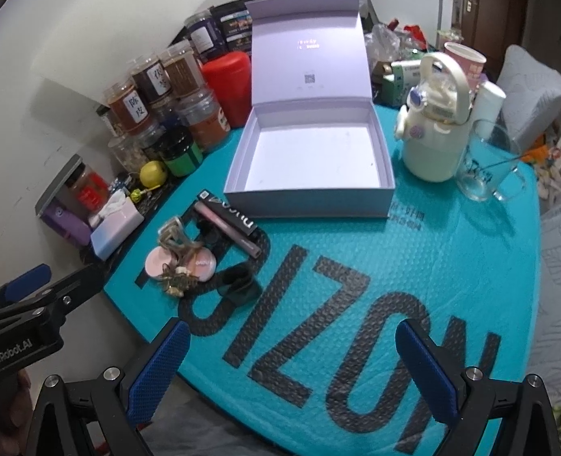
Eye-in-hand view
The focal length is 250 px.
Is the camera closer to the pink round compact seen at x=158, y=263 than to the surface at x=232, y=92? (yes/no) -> yes
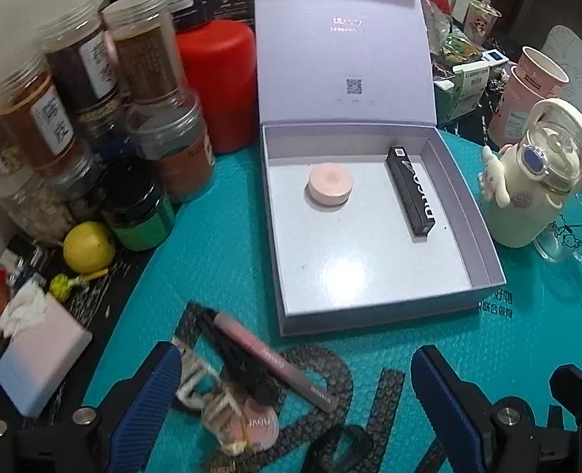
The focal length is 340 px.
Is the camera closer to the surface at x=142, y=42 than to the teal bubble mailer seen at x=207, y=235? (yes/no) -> yes
